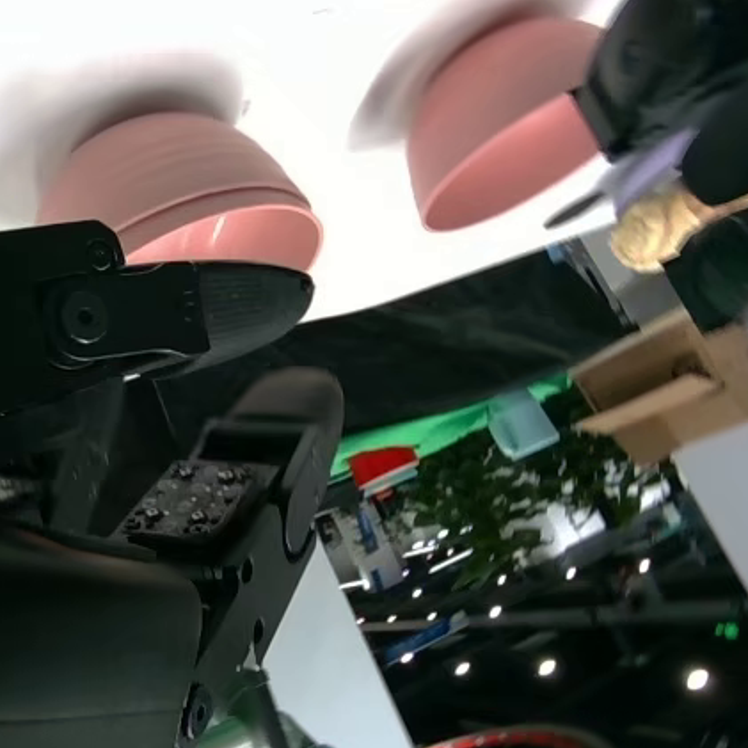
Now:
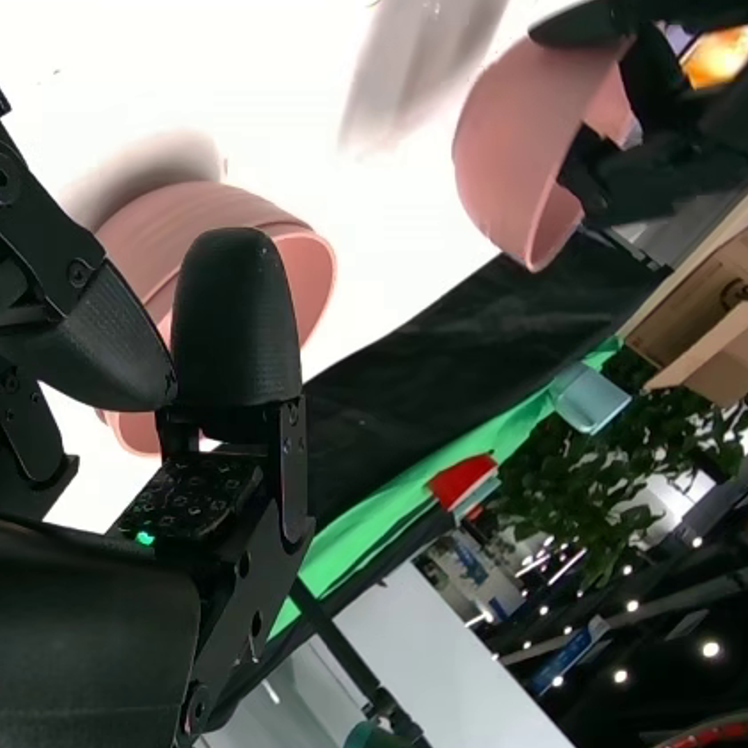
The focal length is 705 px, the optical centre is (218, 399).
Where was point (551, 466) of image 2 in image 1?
[469, 469]
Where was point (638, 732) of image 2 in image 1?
[459, 719]
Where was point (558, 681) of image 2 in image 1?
[407, 658]
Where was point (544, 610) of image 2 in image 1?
[417, 593]
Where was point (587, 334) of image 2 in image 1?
[540, 365]
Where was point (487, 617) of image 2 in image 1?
[365, 584]
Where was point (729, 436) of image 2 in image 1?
[633, 489]
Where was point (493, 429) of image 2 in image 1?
[425, 426]
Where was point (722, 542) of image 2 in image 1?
[591, 580]
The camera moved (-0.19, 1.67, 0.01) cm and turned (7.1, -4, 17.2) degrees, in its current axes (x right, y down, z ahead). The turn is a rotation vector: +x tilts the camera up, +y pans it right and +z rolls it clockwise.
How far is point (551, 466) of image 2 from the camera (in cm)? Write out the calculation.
Same point in image 1: (469, 469)
Lens distortion: small
Corrected for the turn = (469, 469) rotated by (-7.1, 4, -17.2) degrees = (553, 472)
Shift in y = 472 - 466 = 6 px, too small to triangulate
Depth by eye: about 266.7 cm
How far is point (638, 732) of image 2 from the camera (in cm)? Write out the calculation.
Same point in image 1: (459, 719)
Lens distortion: too large to triangulate
Depth by eye: about 410.8 cm
